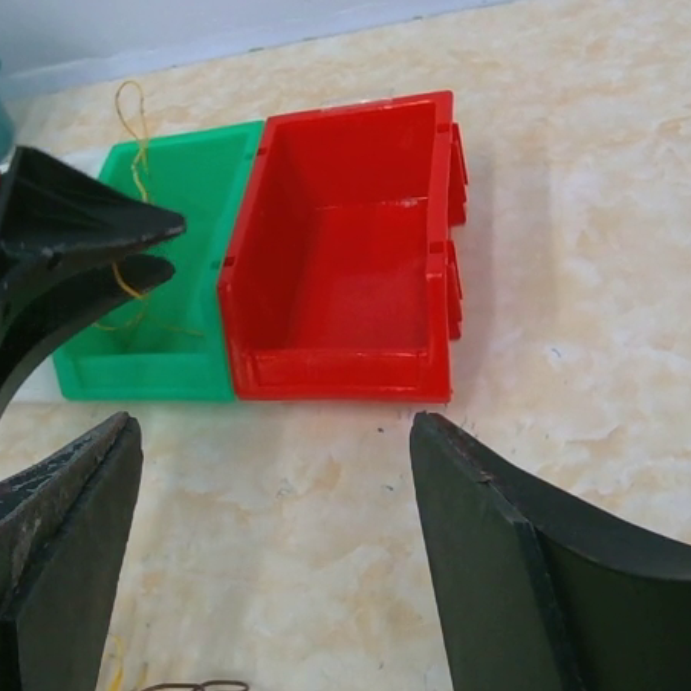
If a hand at the photo's centre retreats from the green plastic bin at 153,358, does it go left or right? Answer in JSON. Answer: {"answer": "right"}
Would the green plastic bin at 153,358 be right of centre in a horizontally flipped copy of this image? Answer in JSON. Answer: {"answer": "yes"}
